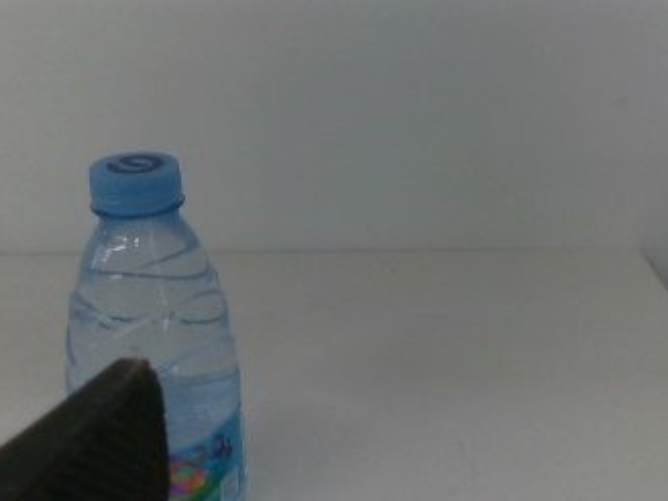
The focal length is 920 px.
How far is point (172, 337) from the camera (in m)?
0.327
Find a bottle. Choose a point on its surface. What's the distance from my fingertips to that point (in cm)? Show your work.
Where the fingertips would meet: at (443, 436), depth: about 11.9 cm
Bottle: at (147, 302), depth: about 32.4 cm
Forward = object depth - fingertip depth = 32.4 - 11.9 = 20.5 cm
Right of the fingertips: about -9.1 cm
Down from the fingertips: about 0.8 cm
Distance = sqrt(forward^2 + right^2 + down^2) = sqrt(20.5^2 + (-9.1)^2 + 0.8^2) = 22.4 cm
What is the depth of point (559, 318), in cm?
56.2
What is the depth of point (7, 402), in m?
0.472
